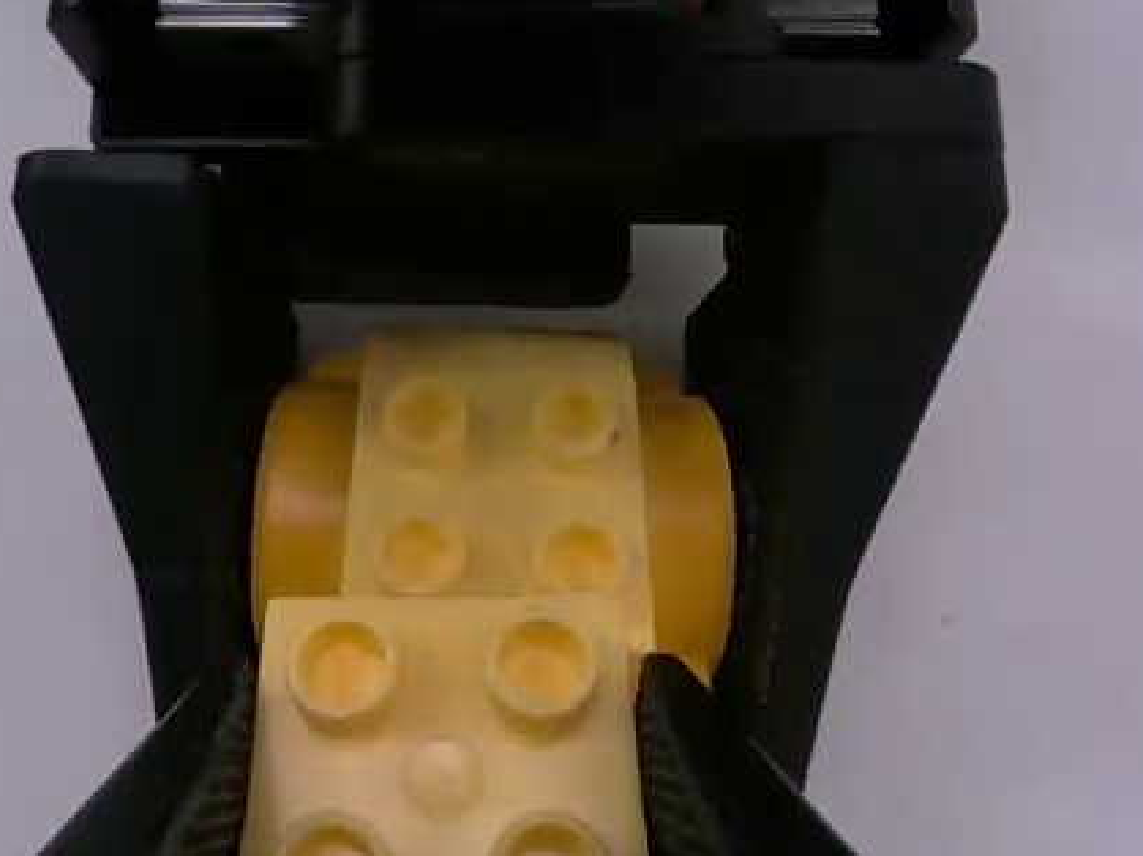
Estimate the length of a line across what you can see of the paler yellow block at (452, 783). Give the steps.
True size ≈ 3.2 cm
Edge pixels: (252, 783), (639, 783)
Apparent size = 639 − 252 = 387 px
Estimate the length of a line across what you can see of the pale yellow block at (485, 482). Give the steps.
True size ≈ 3.0 cm
Edge pixels: (353, 472), (644, 496)
Apparent size = √((644 − 353)² + (496 − 472)²) = 292 px
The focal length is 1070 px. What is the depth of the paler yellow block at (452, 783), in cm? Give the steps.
Distance = focal length × true size ÷ apparent size = 1070 × 3.2 ÷ 387 = 8.8 cm
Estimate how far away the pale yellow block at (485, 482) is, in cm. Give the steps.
Distance = focal length × true size ÷ apparent size = 1070 × 3.0 ÷ 292 = 11.0 cm
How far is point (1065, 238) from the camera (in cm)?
19.1
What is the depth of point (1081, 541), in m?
0.155
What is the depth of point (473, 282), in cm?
14.6
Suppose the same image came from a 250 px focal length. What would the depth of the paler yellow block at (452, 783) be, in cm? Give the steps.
Distance = focal length × true size ÷ apparent size = 250 × 3.2 ÷ 387 = 2.1 cm
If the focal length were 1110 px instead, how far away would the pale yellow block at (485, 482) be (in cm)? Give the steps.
Distance = focal length × true size ÷ apparent size = 1110 × 3.0 ÷ 292 = 11.4 cm
